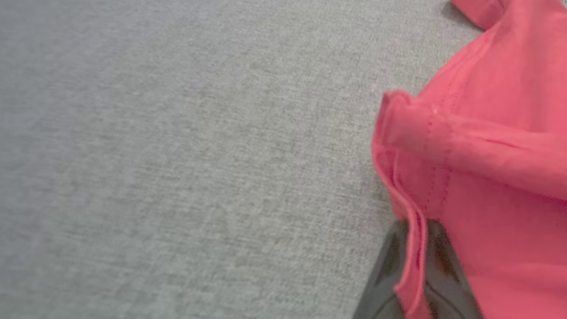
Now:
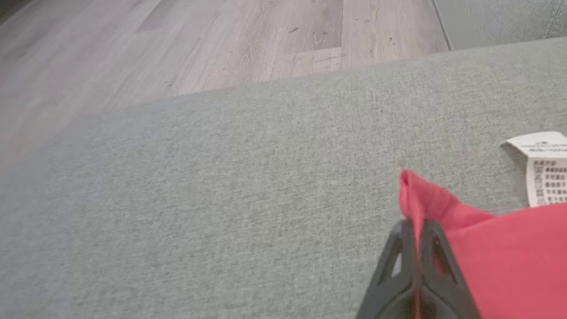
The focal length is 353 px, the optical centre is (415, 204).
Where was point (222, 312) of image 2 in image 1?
[240, 4]
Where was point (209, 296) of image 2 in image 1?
out of view
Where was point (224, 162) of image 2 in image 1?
out of view
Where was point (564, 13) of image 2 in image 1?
hidden
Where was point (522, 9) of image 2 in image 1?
hidden
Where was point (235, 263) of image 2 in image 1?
out of view
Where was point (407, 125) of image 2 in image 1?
out of view
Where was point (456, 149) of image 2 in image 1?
out of view
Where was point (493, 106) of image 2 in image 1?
out of view
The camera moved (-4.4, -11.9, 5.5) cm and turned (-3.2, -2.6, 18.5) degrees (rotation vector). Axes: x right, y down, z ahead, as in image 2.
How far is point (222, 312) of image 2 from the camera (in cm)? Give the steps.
Match in image 1: (240, 4)
Lens distortion: too large to triangulate
Depth by eye ≈ 12.3 cm
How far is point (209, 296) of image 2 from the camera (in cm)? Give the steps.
Match in image 1: out of view, so can't triangulate
Depth by eye ≈ 12.7 cm
